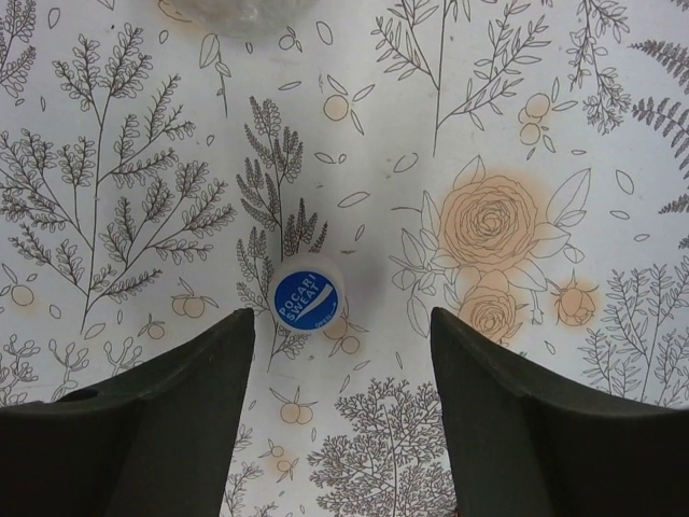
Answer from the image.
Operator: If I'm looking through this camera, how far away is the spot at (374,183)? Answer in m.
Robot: Its depth is about 0.166 m.
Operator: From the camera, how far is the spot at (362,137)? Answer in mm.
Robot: The camera is 161 mm from the spot at (362,137).
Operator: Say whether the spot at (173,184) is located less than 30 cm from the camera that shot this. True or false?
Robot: True
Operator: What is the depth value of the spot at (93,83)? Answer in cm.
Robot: The camera is 15.1 cm from the spot at (93,83).
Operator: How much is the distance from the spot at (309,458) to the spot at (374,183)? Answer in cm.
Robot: Approximately 13.3 cm.
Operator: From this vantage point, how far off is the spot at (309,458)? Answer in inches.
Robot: Roughly 8.0 in.
